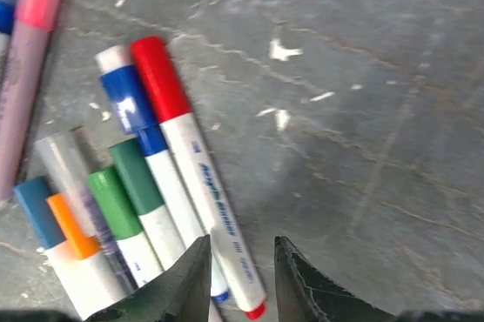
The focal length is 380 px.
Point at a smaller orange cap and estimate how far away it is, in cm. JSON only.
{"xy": [84, 244], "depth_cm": 16.3}
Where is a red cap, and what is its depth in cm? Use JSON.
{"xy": [150, 56], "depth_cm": 13.7}
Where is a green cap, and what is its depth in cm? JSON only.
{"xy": [130, 161], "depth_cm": 15.0}
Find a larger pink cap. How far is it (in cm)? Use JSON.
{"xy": [40, 16], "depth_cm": 13.8}
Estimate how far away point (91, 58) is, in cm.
14.8
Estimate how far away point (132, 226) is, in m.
0.158
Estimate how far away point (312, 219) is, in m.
0.159
